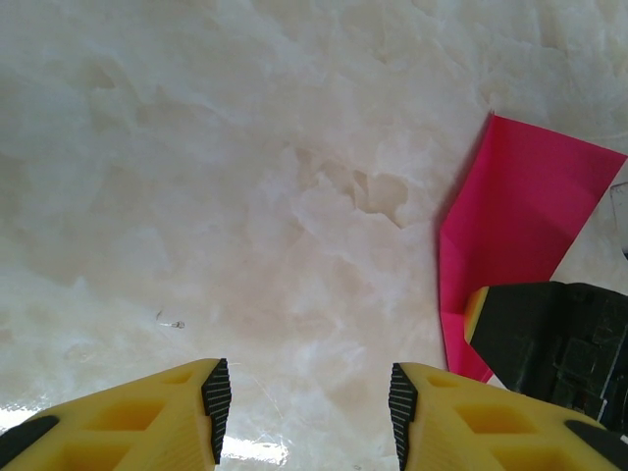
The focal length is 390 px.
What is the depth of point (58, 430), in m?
0.061
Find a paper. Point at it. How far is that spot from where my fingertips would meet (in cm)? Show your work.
Where the fingertips would meet: at (310, 379), depth ≈ 9.4 cm
Paper: at (515, 203), depth ≈ 23.7 cm
Forward = object depth - fingertip depth = 23.7 - 9.4 = 14.3 cm
Right of the fingertips ≈ 12.8 cm
Down from the fingertips ≈ -5.6 cm
Distance = √(forward² + right² + down²) = √(14.3² + 12.8² + (-5.6)²) = 20.0 cm
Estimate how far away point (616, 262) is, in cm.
33.8
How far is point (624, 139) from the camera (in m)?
0.335
